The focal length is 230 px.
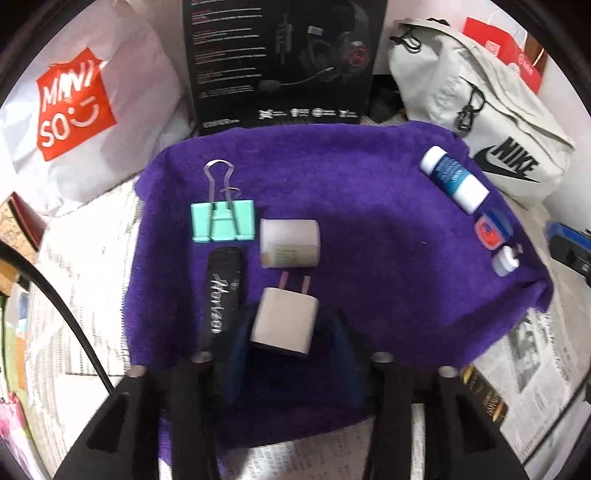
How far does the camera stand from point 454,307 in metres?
0.133

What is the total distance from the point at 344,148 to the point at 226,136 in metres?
0.108

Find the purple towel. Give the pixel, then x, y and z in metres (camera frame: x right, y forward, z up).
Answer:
(369, 236), at (0.057, 0.159, 0.015)

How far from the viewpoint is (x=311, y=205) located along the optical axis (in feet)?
0.558

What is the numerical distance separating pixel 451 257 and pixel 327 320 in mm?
122

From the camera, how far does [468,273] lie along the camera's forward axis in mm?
148

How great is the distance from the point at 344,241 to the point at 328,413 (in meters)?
0.111

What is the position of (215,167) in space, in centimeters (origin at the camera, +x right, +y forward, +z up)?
(-6.3, 16.9, 7.3)

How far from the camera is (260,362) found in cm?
11.2

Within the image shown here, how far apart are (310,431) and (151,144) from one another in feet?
0.883

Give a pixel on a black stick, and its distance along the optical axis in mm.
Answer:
(221,295), 120 mm

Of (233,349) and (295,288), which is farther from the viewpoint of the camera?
(295,288)

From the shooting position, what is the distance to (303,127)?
0.176 m

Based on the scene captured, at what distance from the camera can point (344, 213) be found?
6.63 inches

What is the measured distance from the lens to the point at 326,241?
0.506 feet

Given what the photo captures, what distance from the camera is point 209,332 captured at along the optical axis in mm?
110

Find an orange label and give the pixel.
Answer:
(491, 229)

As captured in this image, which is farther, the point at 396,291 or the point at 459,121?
the point at 459,121

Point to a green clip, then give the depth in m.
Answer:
(222, 220), 0.143 m

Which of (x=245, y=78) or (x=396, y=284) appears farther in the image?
(x=245, y=78)

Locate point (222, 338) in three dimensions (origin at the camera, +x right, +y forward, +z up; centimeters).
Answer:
(-2.9, 8.8, -3.5)

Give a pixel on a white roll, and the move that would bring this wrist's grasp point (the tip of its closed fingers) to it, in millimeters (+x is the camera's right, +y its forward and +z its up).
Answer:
(289, 242), offset (-1, -8, 42)
